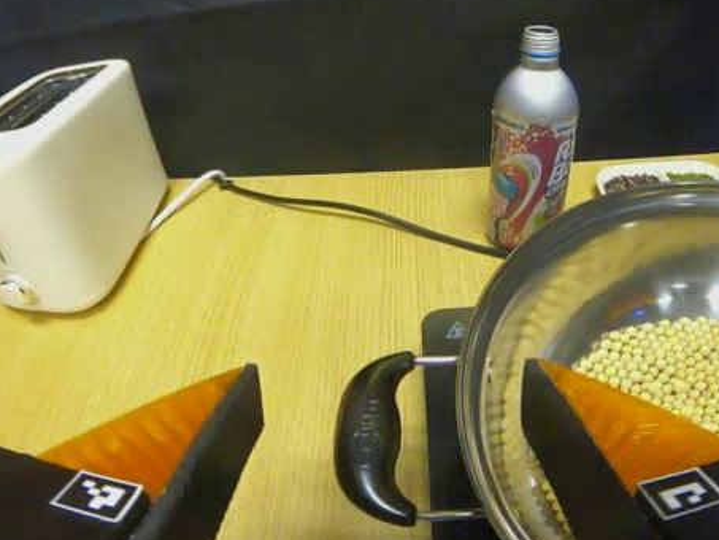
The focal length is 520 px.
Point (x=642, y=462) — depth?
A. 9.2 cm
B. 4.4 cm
A.
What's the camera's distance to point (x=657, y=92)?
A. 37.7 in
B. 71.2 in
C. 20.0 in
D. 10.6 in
C.
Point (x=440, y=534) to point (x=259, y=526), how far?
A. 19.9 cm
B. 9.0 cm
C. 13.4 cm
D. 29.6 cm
B.
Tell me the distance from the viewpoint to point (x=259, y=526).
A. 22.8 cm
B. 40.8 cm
A.
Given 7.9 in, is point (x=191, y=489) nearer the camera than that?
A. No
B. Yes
B.
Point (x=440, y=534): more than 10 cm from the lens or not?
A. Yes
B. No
A.
